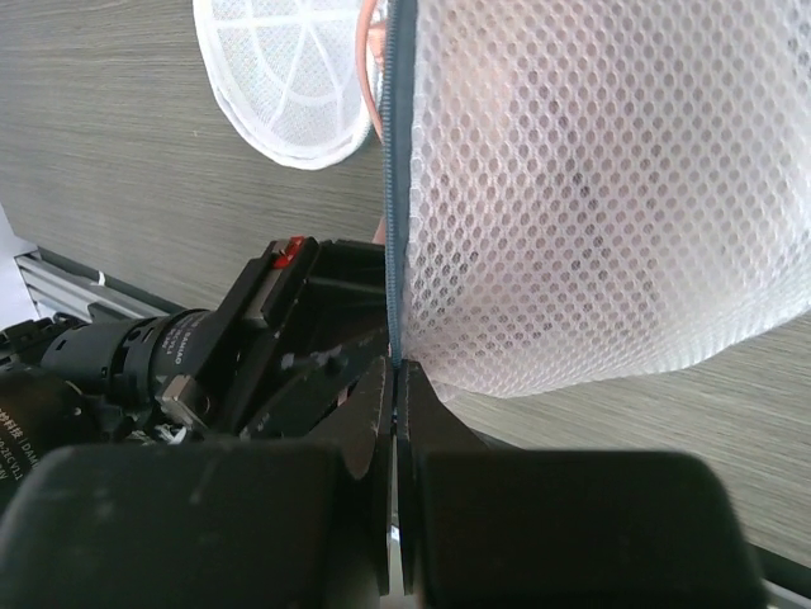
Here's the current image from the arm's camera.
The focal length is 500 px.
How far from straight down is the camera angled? 44 degrees
